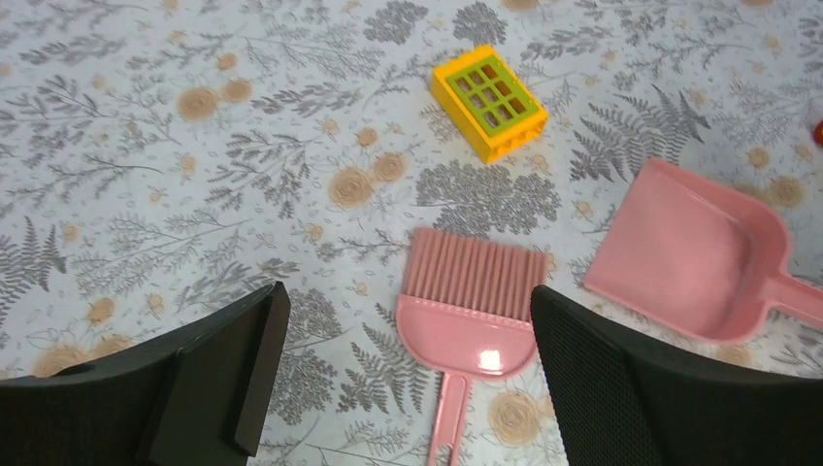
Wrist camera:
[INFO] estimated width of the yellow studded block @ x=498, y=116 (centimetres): 6.9
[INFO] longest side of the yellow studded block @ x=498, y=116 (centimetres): 10.1
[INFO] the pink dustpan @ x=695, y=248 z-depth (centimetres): 36.8
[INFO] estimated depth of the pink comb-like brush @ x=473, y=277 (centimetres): 35.8
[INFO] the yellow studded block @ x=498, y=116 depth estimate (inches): 14.6
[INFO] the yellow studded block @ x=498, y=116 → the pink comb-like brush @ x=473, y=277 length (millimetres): 144
